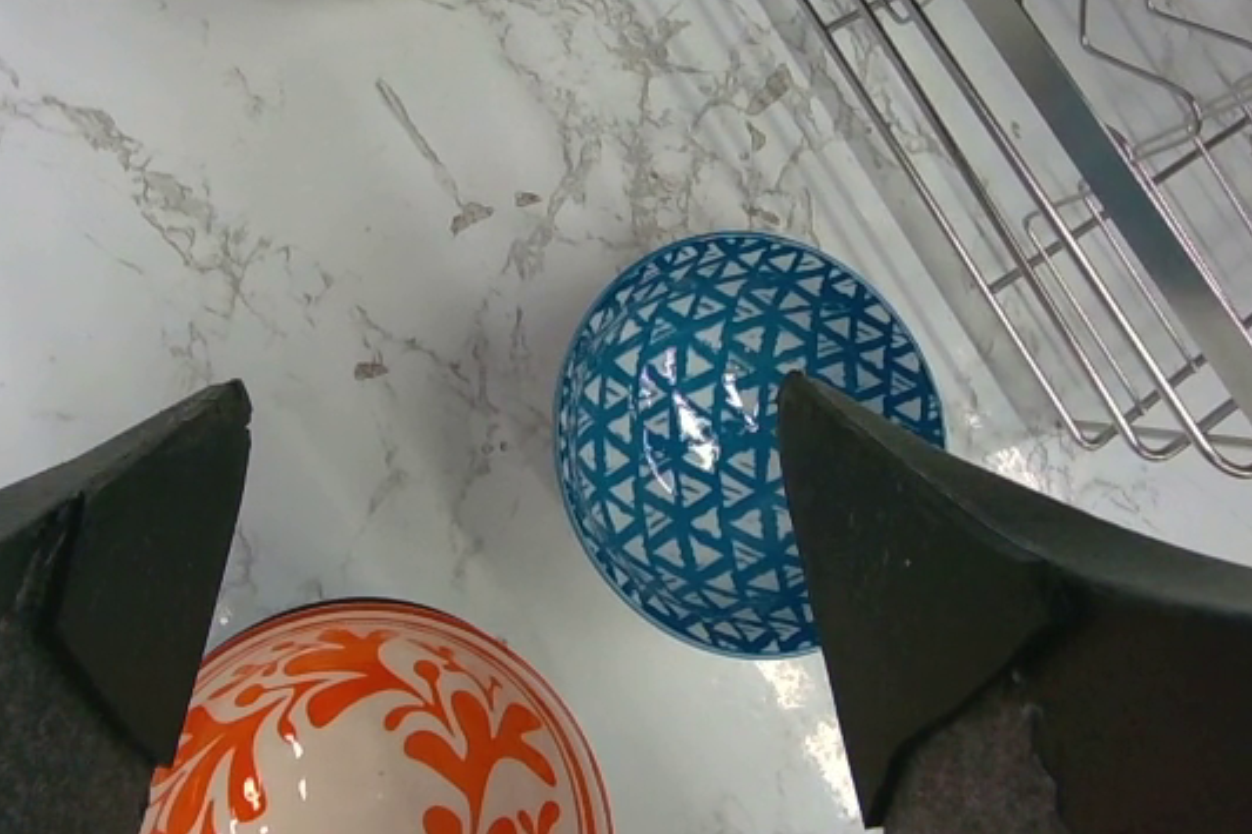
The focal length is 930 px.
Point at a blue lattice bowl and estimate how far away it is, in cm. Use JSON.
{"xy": [682, 355], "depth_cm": 30.2}
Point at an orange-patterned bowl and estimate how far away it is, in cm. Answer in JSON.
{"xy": [358, 724], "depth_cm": 24.3}
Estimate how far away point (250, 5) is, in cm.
31.6
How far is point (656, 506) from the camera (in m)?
0.291
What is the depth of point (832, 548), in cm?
12.3
